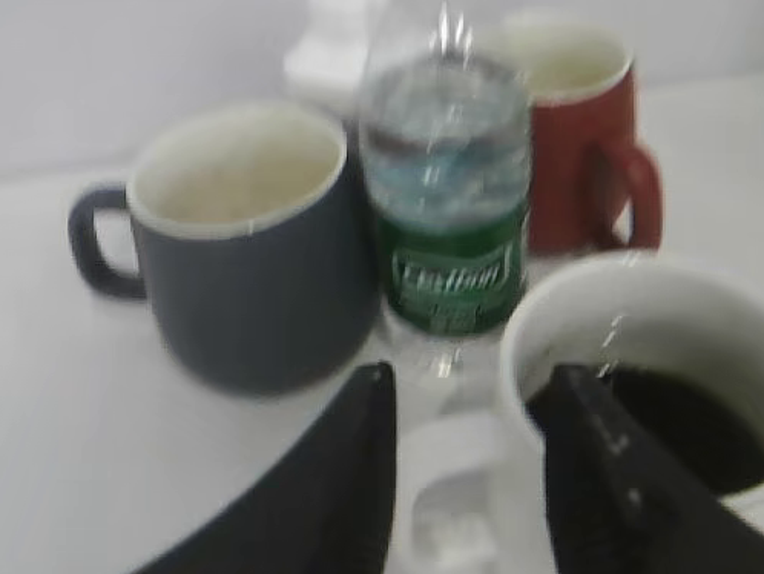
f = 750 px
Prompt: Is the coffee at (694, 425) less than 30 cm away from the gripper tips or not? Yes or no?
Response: yes

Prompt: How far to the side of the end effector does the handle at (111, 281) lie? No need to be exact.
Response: left: 14 cm

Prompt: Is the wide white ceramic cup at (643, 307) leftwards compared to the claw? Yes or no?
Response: no

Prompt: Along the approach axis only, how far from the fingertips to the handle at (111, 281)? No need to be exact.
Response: 18 cm

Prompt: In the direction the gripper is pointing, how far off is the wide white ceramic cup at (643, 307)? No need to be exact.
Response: 11 cm

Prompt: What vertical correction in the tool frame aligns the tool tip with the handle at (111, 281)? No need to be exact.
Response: down: 7 cm

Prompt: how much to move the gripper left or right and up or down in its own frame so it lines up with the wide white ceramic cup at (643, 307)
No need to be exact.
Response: right: 6 cm / down: 4 cm

